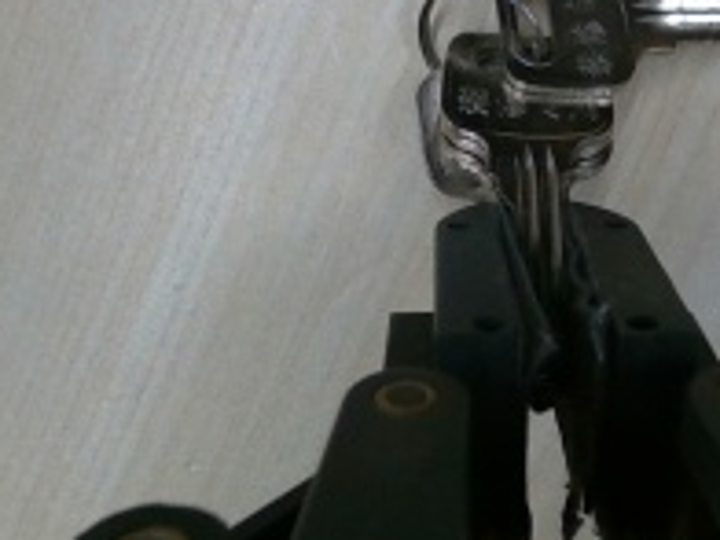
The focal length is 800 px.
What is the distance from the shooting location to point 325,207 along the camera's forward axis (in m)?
0.129

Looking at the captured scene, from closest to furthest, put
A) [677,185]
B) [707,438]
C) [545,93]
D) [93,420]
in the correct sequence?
[707,438], [545,93], [677,185], [93,420]

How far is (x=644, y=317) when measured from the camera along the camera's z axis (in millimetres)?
75

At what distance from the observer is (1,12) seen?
13.1 centimetres

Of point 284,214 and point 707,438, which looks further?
point 284,214

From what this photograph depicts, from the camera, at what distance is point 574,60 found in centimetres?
9.1

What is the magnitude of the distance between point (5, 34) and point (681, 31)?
0.346 feet

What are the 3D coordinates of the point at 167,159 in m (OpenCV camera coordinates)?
(-0.030, -0.018, 0.132)

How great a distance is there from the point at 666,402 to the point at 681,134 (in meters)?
0.060

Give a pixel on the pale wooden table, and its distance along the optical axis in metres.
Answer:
(53, 141), 0.134 metres

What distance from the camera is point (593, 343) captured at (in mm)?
78

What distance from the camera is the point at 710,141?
0.118 m

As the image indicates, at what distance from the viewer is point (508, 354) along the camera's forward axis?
76 mm

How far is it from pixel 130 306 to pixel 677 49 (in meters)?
0.097

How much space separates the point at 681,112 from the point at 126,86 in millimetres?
87

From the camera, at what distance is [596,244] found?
88 mm

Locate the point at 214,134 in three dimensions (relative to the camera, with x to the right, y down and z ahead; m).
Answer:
(-0.023, -0.022, 0.130)
